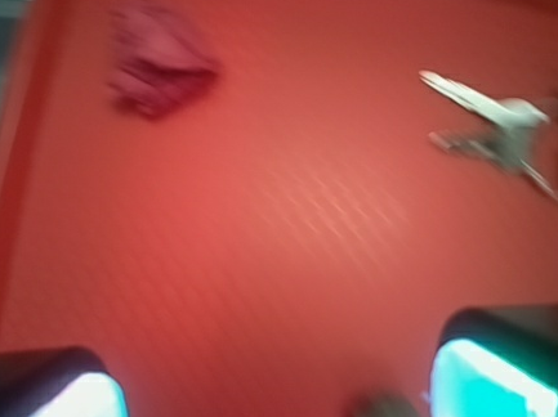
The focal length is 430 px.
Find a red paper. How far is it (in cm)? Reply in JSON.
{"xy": [157, 59], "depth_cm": 20.9}
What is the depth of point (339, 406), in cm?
20.6
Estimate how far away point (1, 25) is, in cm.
23.0
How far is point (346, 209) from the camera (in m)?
0.218
